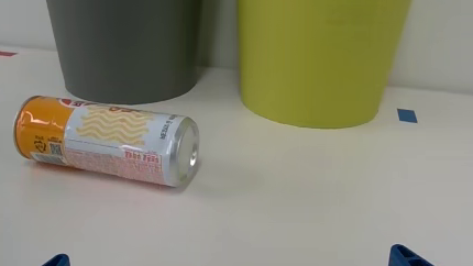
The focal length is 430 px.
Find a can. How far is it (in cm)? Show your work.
Location: (124, 142)
Edge pixels: (14, 122), (197, 154)
Apparent span = sqrt((197 - 14)^2 + (154 - 122)^2) = 186 px
True span: about 14.1 cm
Distance from the camera = focal length * true span / apparent span = 430 * 14.1 / 186 = 32.6 cm
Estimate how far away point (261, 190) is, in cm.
33.1
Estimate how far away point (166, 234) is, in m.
0.278
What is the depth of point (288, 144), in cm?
40.5
